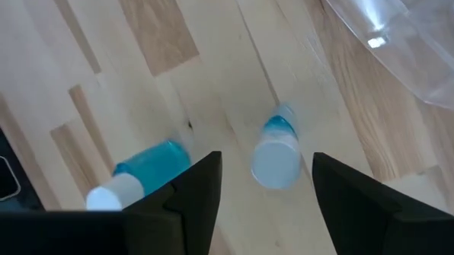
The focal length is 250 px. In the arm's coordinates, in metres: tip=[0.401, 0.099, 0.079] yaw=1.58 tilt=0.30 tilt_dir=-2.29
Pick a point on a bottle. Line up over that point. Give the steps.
Bottle: at (275, 169)
Going straight down, the gripper lands at: (267, 161)
Error right in the image ≈ 0.004 m
Error up in the image ≈ -0.003 m
Image right, in the arm's axes = (cos(yaw), sin(yaw)) = (cos(1.58), sin(1.58)) = (-0.009, 1.000)
Image up, in the arm's axes = (-sin(yaw), cos(yaw)) = (-1.000, -0.009)
Move = error right × image right + error up × image up = 0.004 × (-0.009, 1.000) + (-0.003) × (-1.000, -0.009) = (0.003, 0.004) m
Goal = tip + move = (0.401, 0.099) + (0.003, 0.004) = (0.404, 0.103) m
Distance to move = √(0.003² + 0.004²) = 0.005 m
Already lined up (within 0.02 m)? 0.005 < 0.02, so yes
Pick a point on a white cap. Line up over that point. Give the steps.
White cap: at (110, 197)
Going straight down, the gripper lands at: (267, 161)
Error right in the image ≈ -0.084 m
Error up in the image ≈ -0.027 m
Image right, in the arm's axes = (cos(yaw), sin(yaw)) = (cos(1.58), sin(1.58)) = (-0.009, 1.000)
Image up, in the arm's axes = (-sin(yaw), cos(yaw)) = (-1.000, -0.009)
Move = error right × image right + error up × image up = -0.084 × (-0.009, 1.000) + (-0.027) × (-1.000, -0.009) = (0.028, -0.084) m
Goal = tip + move = (0.401, 0.099) + (0.028, -0.084) = (0.429, 0.015) m
Distance to move = √(0.028² + (-0.084)²) = 0.089 m
Already lined up (within 0.02 m)? 0.089 ≥ 0.02, so no
